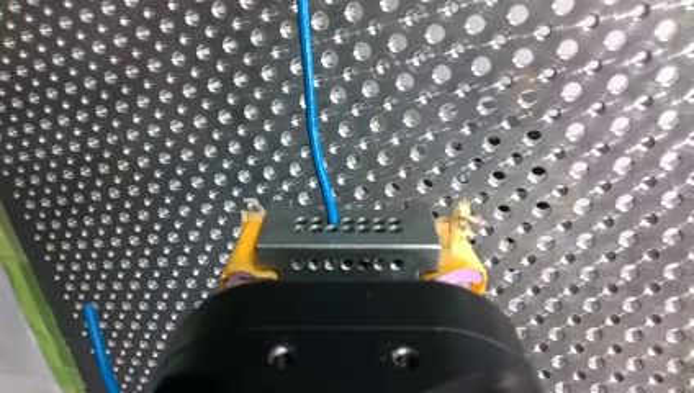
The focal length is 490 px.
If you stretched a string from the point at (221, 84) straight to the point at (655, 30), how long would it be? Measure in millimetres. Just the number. 230
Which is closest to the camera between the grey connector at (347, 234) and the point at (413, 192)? grey connector at (347, 234)
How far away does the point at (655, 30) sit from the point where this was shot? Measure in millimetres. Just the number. 216
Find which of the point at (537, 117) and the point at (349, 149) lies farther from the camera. point at (349, 149)
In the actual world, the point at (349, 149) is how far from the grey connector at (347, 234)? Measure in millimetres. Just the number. 181
